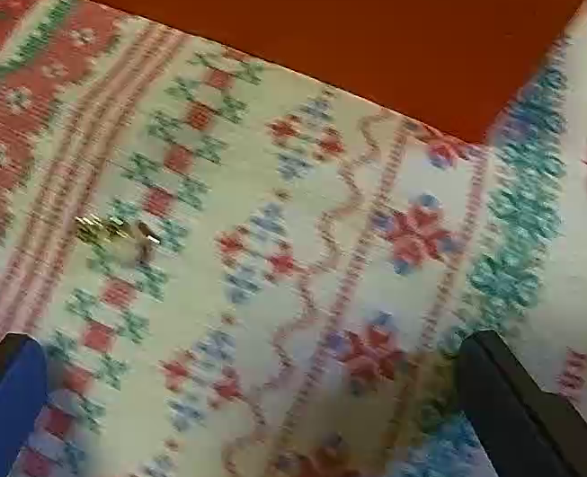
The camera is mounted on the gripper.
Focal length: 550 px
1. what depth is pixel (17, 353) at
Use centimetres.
The depth of pixel (17, 353) is 9.4 centimetres.
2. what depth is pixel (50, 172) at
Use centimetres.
The depth of pixel (50, 172) is 11.9 centimetres.
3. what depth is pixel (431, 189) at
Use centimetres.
The depth of pixel (431, 189) is 12.5 centimetres.
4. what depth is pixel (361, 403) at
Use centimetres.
The depth of pixel (361, 403) is 11.1 centimetres.
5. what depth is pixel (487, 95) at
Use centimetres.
The depth of pixel (487, 95) is 11.4 centimetres.
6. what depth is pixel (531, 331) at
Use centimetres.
The depth of pixel (531, 331) is 11.6 centimetres.
